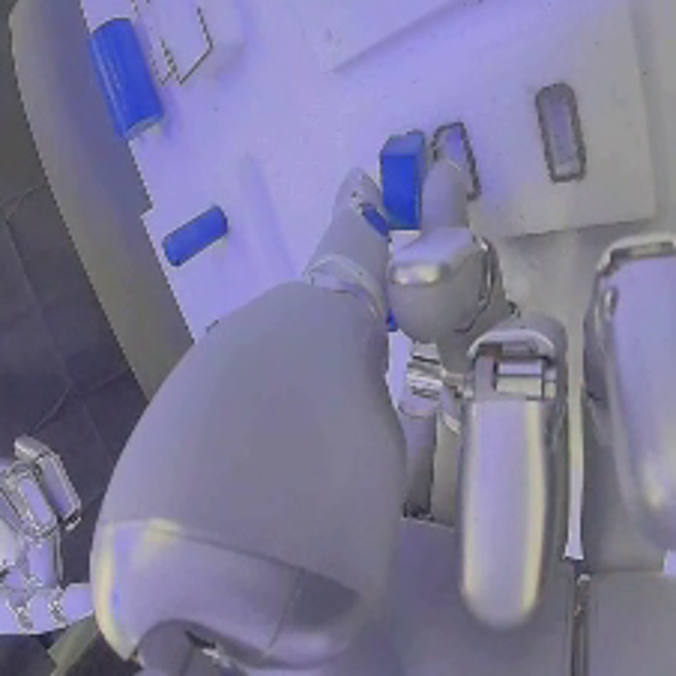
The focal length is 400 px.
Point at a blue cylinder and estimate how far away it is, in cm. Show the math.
Position in the image: (121, 67)
Endpoints: (107, 22), (143, 129)
Size in the image = sqrt((143 - 107)^2 + (129 - 22)^2) = 113 px
Physical size: about 6.5 cm
Distance = focal length * physical size / size in the image = 400 * 6.5 / 113 = 23.0 cm
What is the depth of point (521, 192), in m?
0.13
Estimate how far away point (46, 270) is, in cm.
87.7
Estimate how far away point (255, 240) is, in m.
0.22
